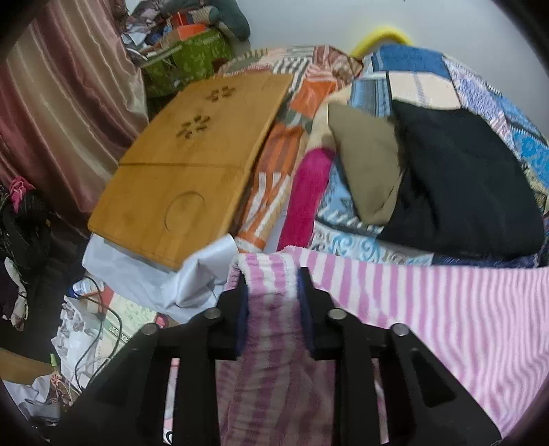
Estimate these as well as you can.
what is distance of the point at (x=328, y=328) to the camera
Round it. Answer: Roughly 7 centimetres.
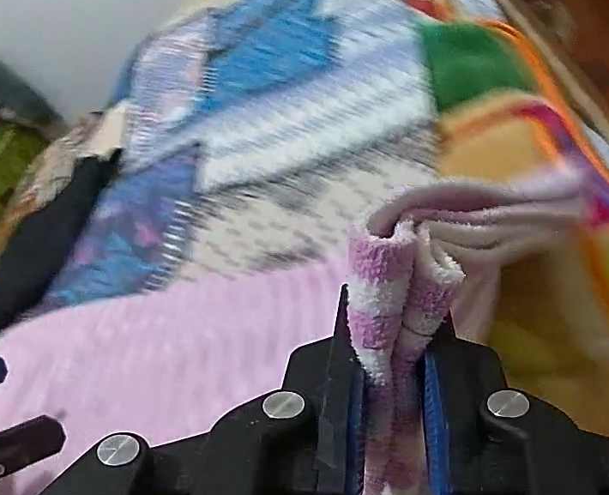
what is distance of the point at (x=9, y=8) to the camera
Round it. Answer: Roughly 160 centimetres.
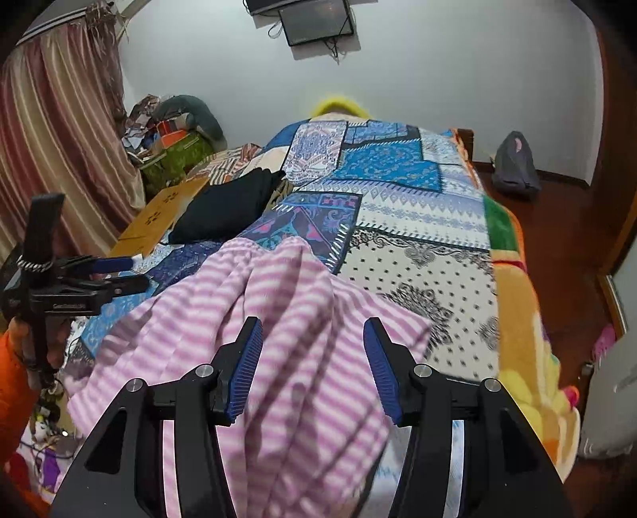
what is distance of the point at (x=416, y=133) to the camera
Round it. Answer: Roughly 57 centimetres.
